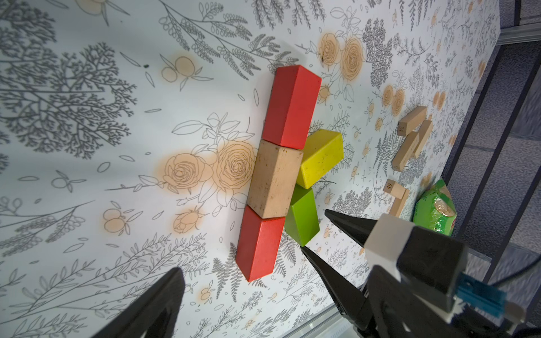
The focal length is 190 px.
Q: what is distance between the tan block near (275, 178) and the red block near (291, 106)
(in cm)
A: 5
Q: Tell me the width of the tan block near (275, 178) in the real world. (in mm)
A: 39
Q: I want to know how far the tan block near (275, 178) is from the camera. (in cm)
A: 16
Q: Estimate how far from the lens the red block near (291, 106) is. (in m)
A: 0.15
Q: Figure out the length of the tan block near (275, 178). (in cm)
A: 6
